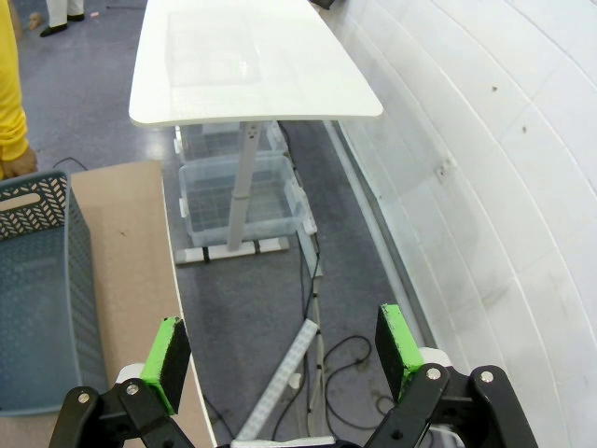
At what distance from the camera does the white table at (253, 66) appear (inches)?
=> 30.2 in.
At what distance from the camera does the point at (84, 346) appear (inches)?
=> 11.7 in.
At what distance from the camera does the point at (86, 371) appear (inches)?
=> 10.9 in.
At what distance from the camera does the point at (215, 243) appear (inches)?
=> 57.3 in.
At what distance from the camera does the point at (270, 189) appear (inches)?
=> 66.6 in.
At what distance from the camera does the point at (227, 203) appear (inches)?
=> 60.2 in.
